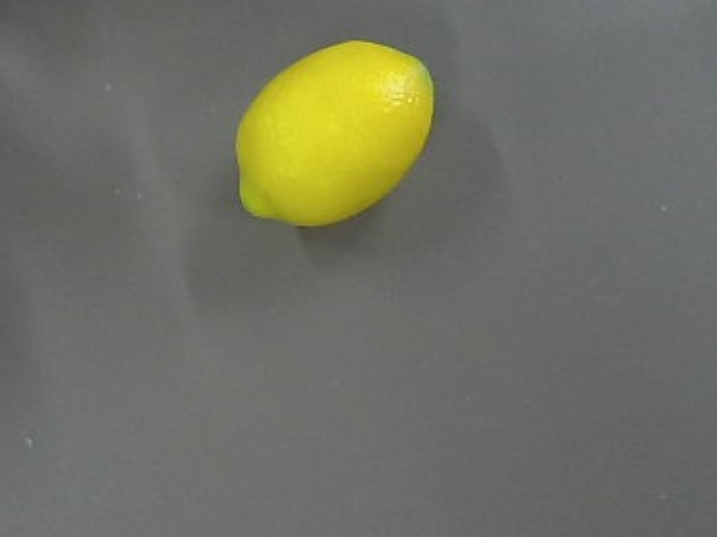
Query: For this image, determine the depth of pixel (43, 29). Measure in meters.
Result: About 0.396 meters
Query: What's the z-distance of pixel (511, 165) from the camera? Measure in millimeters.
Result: About 392 millimeters
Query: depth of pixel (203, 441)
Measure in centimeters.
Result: About 37.0 centimeters
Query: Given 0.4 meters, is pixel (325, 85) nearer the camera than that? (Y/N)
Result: Y
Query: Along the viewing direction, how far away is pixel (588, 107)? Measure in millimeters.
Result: About 397 millimeters
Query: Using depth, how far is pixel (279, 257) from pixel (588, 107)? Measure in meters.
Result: About 0.151 meters
